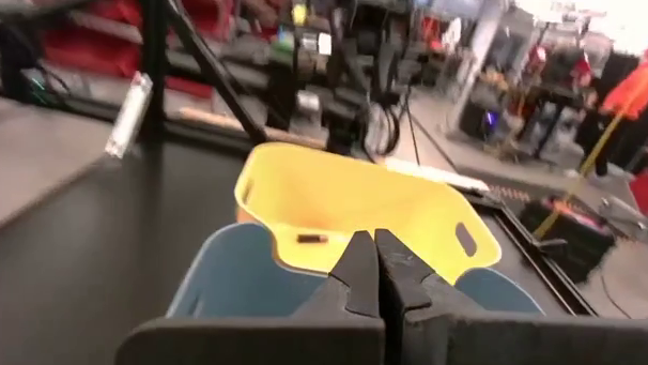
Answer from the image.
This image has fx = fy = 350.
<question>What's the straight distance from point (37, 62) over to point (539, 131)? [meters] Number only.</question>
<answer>5.14</answer>
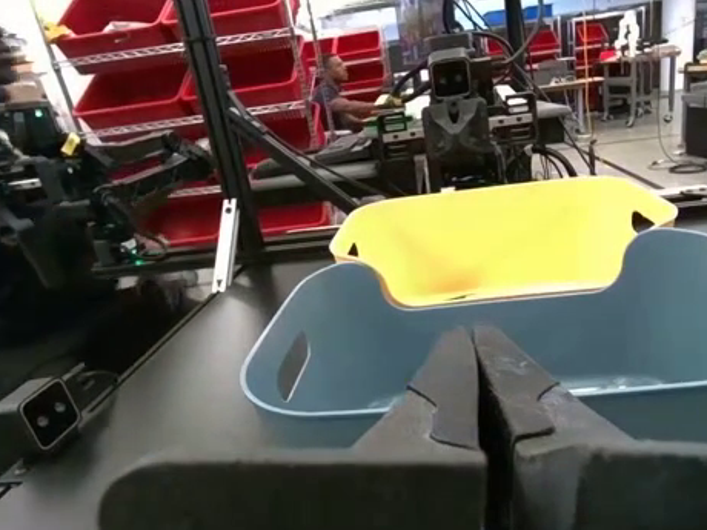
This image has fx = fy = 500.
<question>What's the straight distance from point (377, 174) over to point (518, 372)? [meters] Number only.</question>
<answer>1.17</answer>
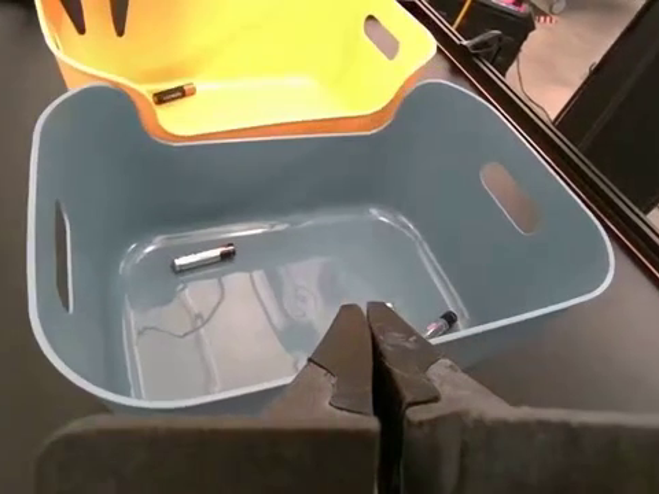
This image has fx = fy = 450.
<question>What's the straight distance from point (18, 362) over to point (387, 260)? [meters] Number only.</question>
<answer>0.26</answer>
